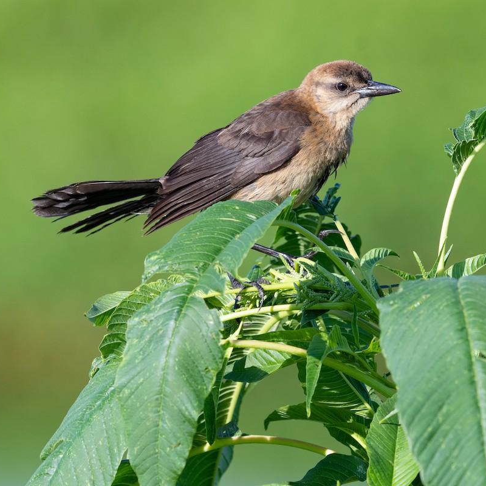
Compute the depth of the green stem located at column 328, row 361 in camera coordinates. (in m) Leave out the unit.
0.671
